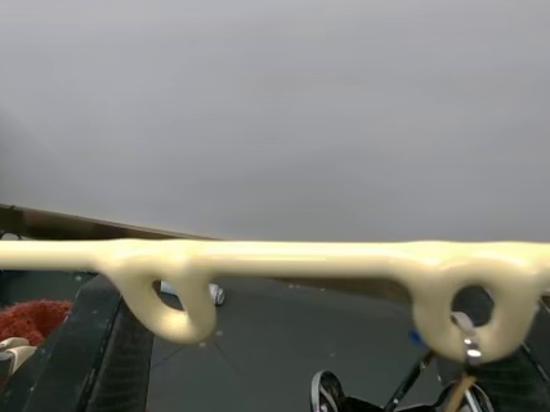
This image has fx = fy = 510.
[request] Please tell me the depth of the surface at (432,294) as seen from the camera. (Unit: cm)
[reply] 6.5 centimeters
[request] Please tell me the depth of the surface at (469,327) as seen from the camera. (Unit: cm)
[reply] 7.7 centimeters
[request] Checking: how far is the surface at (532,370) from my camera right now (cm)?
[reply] 7.3 centimeters
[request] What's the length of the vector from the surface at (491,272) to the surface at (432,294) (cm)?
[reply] 0.8 centimeters
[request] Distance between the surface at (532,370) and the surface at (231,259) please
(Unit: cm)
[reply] 4.6 centimeters
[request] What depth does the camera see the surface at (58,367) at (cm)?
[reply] 6.7 centimeters
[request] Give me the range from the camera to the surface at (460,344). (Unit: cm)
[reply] 7.3 centimeters
